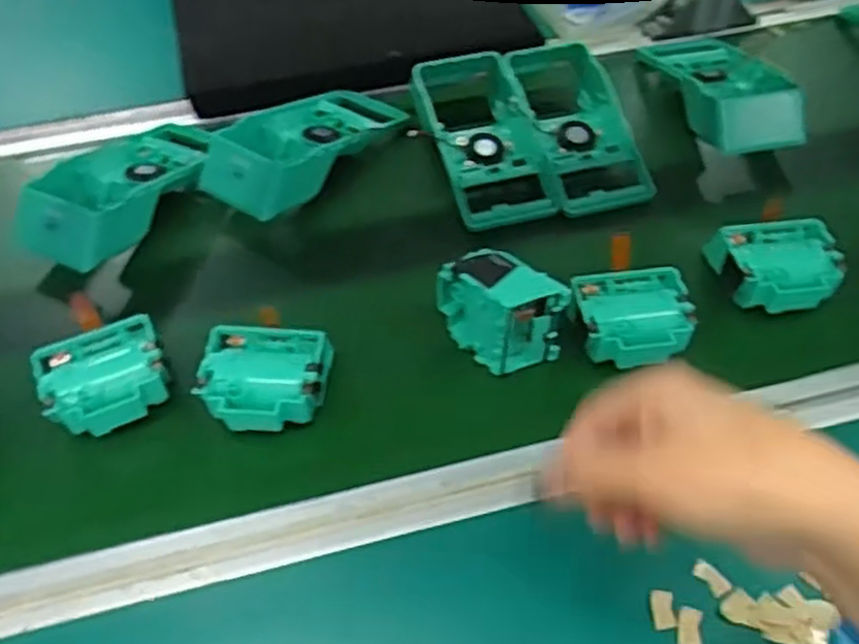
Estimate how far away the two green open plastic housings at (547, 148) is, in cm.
65.6
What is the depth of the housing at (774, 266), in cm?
54.9
